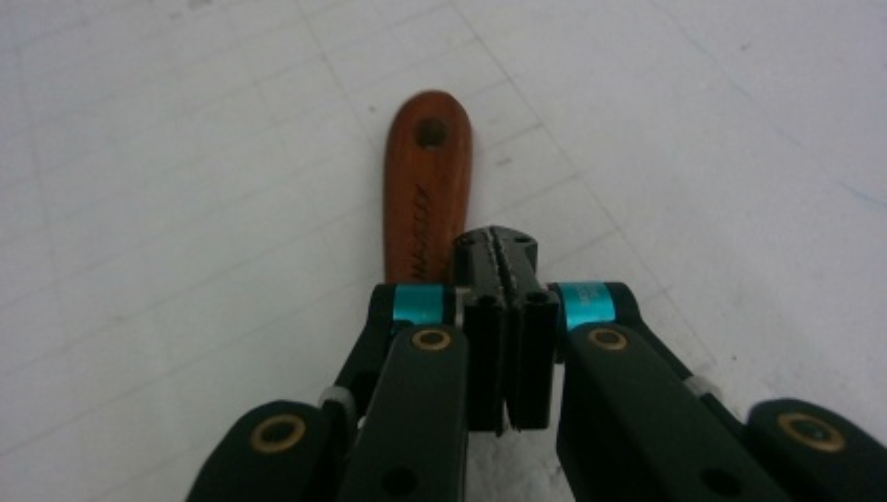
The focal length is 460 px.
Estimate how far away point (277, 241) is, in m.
0.12
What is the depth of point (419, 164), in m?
0.12
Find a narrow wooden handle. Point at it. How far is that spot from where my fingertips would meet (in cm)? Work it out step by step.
Where the fingertips would meet: at (479, 276), depth ≈ 11.2 cm
Narrow wooden handle: at (429, 134), depth ≈ 12.5 cm
Ahead = object depth − fingertip depth = 12.5 − 11.2 = 1.3 cm
Right of the fingertips ≈ -1.2 cm
Down from the fingertips ≈ -3.8 cm
Distance = √(ahead² + right² + down²) = √(1.3² + (-1.2)² + (-3.8)²) = 4.2 cm
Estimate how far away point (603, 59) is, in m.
0.14
